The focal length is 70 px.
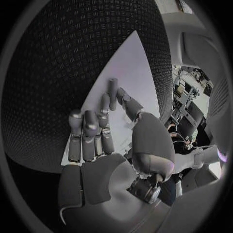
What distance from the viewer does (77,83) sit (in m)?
0.09

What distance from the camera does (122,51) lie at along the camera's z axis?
3.41 inches

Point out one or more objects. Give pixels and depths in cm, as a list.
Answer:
- small grey peg [112,90]: 11.4 cm
- board [131,63]: 10.5 cm

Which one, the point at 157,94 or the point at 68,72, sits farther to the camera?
the point at 157,94

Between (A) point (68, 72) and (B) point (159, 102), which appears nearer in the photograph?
(A) point (68, 72)

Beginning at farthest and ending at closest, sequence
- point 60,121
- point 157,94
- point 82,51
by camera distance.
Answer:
point 157,94 → point 60,121 → point 82,51

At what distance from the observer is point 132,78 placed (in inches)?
4.93

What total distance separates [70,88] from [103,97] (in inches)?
2.43

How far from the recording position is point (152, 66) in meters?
0.13

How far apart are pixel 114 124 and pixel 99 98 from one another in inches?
3.38

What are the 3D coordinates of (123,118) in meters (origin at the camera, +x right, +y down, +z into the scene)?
(0.025, 0.006, 0.187)

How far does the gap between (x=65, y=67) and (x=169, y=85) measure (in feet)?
1.18

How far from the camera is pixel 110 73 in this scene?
10.1 cm

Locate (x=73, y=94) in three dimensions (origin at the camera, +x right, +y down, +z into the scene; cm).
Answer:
(-7.1, -3.0, 9.6)

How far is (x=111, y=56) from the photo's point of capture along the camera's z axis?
88 mm

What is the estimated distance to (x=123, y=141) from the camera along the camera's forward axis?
0.920 feet

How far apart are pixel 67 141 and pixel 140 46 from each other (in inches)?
9.64

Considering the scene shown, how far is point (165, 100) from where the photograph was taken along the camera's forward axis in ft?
0.90
